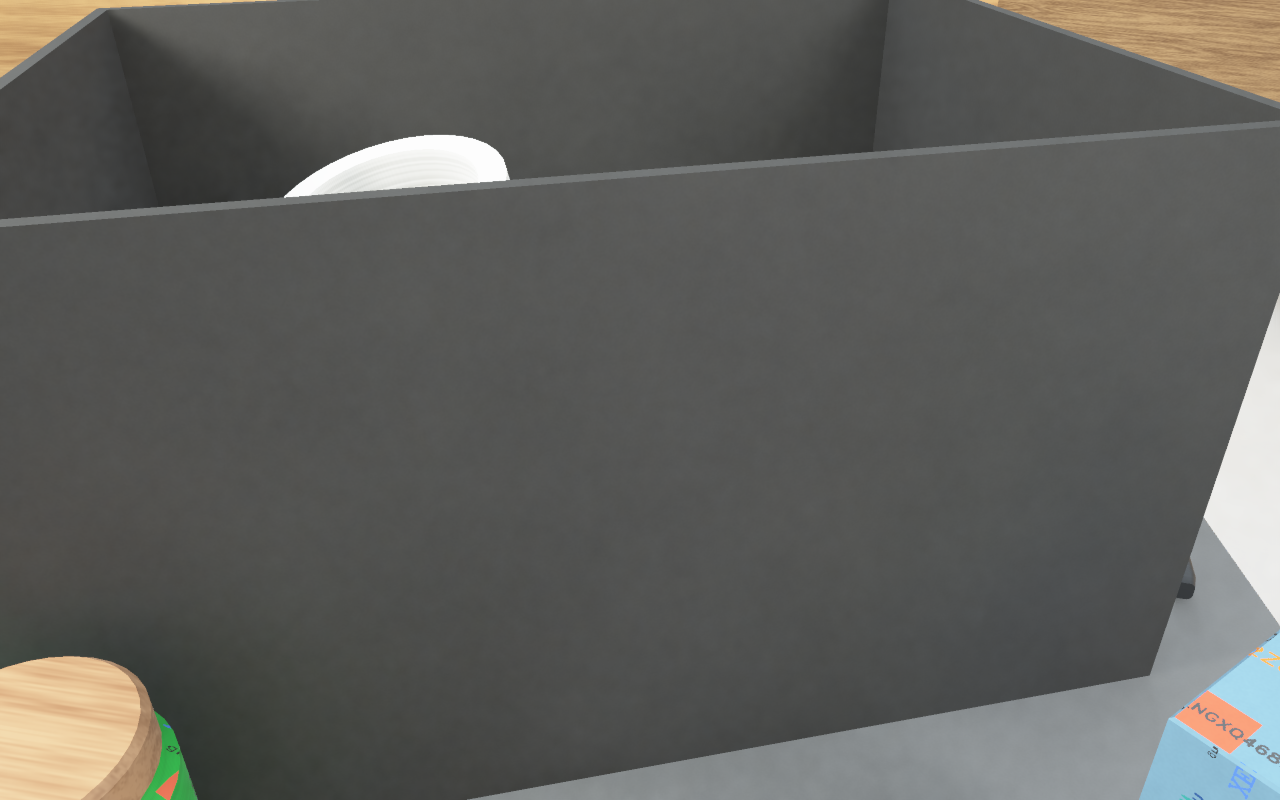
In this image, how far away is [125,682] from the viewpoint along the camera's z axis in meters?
0.26

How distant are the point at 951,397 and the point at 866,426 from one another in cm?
2.8

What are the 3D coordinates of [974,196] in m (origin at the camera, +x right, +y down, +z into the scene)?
(0.092, -0.056, 0.279)

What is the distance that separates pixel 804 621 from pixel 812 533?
0.125 feet

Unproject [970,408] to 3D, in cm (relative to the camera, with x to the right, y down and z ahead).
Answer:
(10.3, 0.3, 31.6)

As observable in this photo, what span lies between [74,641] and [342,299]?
0.13 metres

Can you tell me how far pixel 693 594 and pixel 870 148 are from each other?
0.35 metres

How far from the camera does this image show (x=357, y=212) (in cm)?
24.6

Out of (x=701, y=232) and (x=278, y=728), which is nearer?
(x=701, y=232)

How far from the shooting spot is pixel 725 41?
53.8 cm

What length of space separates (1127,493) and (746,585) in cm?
13.7

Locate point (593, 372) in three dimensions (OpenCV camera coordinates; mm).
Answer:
(-13, -8, 282)

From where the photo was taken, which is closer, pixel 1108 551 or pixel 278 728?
pixel 278 728

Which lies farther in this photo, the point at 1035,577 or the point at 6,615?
the point at 1035,577

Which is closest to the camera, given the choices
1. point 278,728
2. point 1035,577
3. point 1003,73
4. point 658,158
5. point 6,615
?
point 6,615

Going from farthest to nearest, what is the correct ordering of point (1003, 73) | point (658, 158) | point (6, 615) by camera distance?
1. point (658, 158)
2. point (1003, 73)
3. point (6, 615)

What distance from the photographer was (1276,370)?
2.52 meters

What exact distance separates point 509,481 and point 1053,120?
0.28 metres

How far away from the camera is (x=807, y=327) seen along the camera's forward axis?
289mm

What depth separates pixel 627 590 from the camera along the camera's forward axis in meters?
0.32

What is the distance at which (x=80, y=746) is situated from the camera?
244mm

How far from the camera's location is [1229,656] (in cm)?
41.2

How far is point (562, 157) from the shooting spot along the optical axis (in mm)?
551
